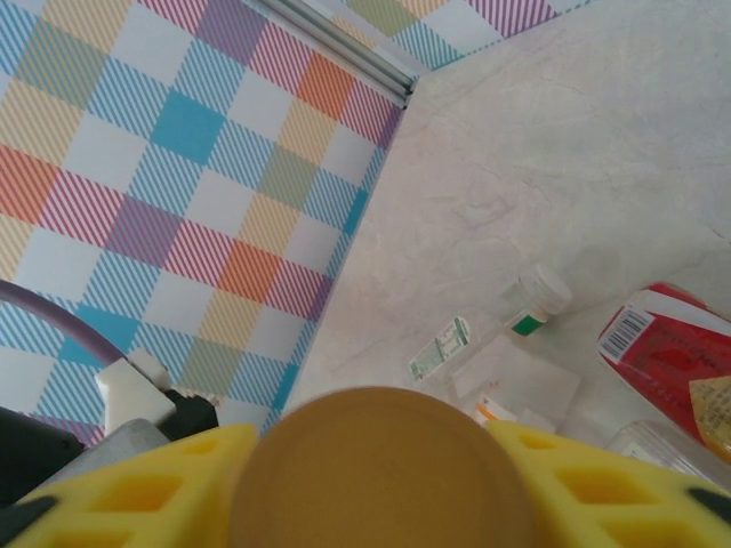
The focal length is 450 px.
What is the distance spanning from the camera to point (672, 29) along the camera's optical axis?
1.240 feet

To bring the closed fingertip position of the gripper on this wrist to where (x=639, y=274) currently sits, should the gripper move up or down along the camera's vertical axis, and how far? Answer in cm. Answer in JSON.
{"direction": "up", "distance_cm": 3.6}

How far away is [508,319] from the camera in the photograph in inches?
14.33

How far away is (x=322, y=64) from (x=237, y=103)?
0.168 m

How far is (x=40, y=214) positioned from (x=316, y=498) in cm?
71.4

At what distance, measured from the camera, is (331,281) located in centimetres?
83.4

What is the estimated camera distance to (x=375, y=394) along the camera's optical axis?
76 mm

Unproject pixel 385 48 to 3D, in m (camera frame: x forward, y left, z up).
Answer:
(0.746, -0.042, 0.380)

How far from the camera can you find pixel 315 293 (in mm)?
823

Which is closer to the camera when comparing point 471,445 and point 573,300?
point 471,445

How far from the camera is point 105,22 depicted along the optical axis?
2.035 ft

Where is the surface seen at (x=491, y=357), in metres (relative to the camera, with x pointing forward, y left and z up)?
(0.415, -0.122, -0.076)

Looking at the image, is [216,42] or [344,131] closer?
[216,42]

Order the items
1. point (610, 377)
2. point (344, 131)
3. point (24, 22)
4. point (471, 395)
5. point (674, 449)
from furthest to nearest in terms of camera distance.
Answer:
point (344, 131)
point (24, 22)
point (471, 395)
point (610, 377)
point (674, 449)

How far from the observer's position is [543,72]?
49.5 centimetres

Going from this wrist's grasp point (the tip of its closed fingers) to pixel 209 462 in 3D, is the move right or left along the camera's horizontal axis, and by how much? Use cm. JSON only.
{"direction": "left", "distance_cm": 2.6}

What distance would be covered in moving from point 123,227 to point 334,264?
351 millimetres

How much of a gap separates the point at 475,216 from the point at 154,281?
49.4cm

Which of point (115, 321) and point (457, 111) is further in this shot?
point (115, 321)

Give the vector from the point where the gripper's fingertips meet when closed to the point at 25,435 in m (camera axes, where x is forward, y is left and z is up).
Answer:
(0.088, 0.138, -0.030)

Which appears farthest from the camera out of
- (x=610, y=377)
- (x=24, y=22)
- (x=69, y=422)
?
(x=69, y=422)

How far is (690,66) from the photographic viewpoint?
351mm

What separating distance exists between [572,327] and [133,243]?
61.1cm

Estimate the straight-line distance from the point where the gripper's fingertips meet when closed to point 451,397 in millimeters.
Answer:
363

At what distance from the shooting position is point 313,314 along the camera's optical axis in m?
0.828

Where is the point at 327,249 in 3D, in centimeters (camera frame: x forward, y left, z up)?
(82.2, 6.0, 4.8)

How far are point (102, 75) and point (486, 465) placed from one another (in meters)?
0.745
